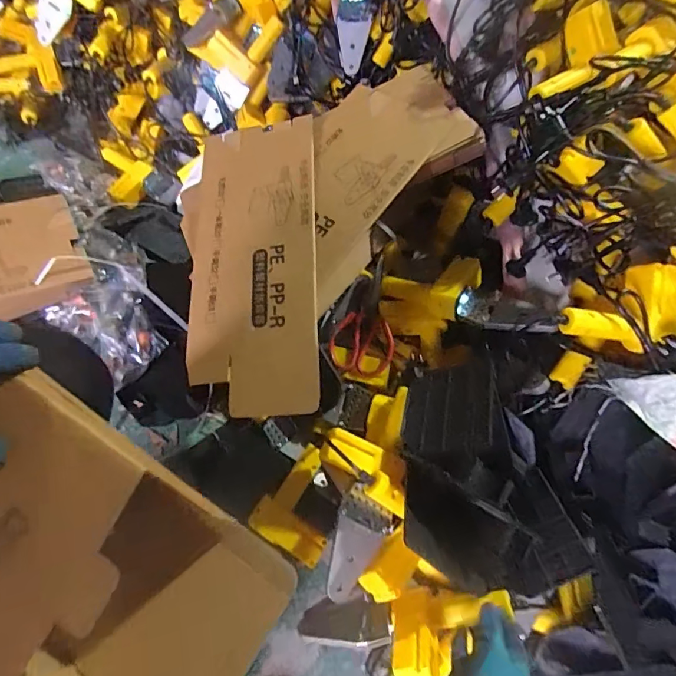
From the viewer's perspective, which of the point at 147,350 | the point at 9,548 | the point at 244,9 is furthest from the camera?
the point at 244,9

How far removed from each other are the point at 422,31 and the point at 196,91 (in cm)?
54.0

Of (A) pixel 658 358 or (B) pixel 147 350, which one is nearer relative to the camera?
(A) pixel 658 358

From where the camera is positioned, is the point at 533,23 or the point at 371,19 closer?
the point at 533,23

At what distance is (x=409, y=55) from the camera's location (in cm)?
86.9

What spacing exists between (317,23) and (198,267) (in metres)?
0.609

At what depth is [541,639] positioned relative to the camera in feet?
1.995

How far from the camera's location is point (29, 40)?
125.6cm

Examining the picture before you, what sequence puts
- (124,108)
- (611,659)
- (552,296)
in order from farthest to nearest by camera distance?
(124,108) → (552,296) → (611,659)

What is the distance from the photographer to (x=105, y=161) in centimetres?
109.4

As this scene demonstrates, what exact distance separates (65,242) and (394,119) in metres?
0.634

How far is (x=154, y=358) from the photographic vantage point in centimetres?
82.5

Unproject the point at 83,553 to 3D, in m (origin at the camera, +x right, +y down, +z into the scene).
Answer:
(-0.125, 0.105, 0.228)

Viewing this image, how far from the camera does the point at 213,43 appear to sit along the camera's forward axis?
975 mm

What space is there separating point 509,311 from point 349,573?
1.383 ft

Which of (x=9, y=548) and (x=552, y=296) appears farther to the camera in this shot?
(x=552, y=296)

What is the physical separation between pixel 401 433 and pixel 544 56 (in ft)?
1.974

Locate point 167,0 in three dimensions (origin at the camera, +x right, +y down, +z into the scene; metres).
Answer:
(-0.386, -0.765, 1.000)

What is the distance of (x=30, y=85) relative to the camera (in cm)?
115.5

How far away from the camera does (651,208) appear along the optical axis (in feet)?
1.914

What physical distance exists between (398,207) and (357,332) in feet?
0.908

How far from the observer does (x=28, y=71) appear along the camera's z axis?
1.149m

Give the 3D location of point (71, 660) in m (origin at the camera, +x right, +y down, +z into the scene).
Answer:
(-0.161, 0.195, 0.285)
